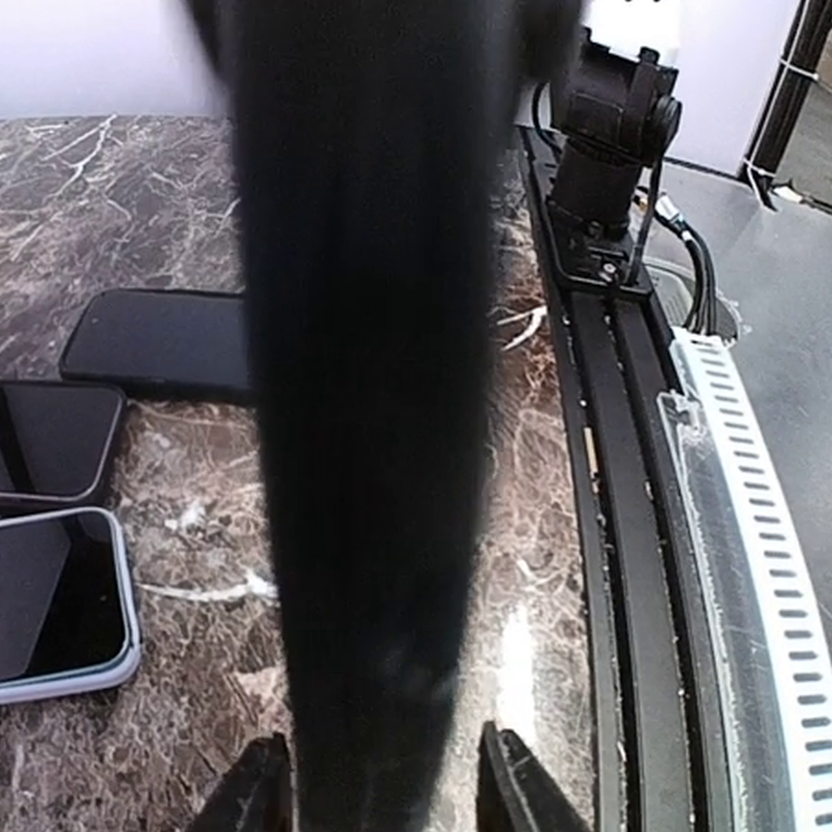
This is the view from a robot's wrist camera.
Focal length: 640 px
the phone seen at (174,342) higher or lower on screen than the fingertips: Higher.
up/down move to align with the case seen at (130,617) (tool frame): Down by 63 millimetres.
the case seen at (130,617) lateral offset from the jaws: Left by 90 millimetres.
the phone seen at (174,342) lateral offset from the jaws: Left by 105 millimetres.
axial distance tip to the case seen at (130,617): 103 millimetres.
